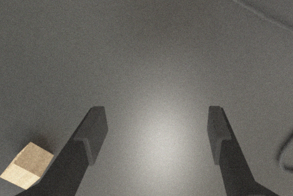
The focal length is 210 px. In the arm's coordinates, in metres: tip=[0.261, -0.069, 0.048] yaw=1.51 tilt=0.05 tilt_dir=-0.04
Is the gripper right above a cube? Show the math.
Cube: at (27, 166)
Where the gripper would land: (162, 68)
Error right in the image ≈ -0.138 m
Error up in the image ≈ -0.099 m
Image right, in the arm's axes = (cos(yaw), sin(yaw)) = (cos(1.51), sin(1.51)) = (0.061, 0.998)
Image up, in the arm's axes = (-sin(yaw), cos(yaw)) = (-0.998, 0.061)
Move = error right × image right + error up × image up = -0.138 × (0.061, 0.998) + (-0.099) × (-0.998, 0.061) = (0.090, -0.144) m
New position = tip + move = (0.261, -0.069) + (0.090, -0.144) = (0.351, -0.213) m
Distance to move = √(0.090² + (-0.144)²) = 0.170 m
Lined up (within 0.02 m)? 0.170 ≥ 0.02, so no
